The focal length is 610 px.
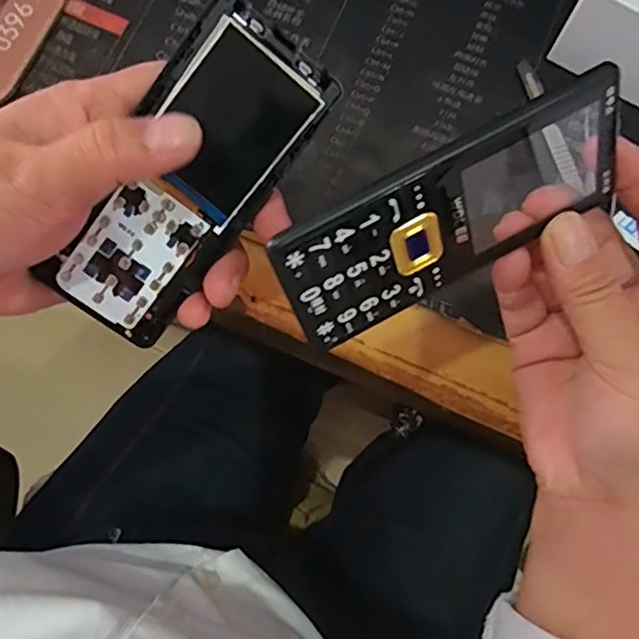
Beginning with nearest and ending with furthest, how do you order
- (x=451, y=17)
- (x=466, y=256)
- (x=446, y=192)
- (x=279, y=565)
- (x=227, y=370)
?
(x=446, y=192) → (x=466, y=256) → (x=451, y=17) → (x=279, y=565) → (x=227, y=370)

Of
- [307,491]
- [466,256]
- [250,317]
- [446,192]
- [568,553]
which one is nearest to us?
[446,192]

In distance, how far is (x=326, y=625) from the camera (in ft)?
1.56

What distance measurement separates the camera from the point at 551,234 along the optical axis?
0.22 metres

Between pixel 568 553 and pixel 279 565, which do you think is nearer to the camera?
pixel 568 553

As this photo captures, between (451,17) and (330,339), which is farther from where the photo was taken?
(451,17)

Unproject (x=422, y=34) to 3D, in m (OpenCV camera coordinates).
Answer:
(0.059, -0.165, 0.354)

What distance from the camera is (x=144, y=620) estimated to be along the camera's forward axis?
25.0cm

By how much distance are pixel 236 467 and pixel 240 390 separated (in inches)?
2.67

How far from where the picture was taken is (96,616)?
0.798 ft

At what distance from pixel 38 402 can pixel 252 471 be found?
24.67 inches

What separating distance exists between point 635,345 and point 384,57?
222 mm

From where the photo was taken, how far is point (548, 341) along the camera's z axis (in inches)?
10.16

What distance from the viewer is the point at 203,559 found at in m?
0.36

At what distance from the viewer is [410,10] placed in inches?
14.09

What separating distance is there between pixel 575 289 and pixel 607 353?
0.082 feet

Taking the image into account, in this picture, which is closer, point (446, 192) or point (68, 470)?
point (446, 192)

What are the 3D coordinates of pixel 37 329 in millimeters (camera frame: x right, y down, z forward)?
(-477, 18, 1004)

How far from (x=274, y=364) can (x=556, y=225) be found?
1.213 feet

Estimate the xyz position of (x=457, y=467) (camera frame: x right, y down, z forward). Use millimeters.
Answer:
(119, 128, 538)

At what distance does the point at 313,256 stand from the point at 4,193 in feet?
0.33

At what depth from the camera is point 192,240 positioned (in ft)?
0.75

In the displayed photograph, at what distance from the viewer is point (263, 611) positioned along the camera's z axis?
0.35 meters
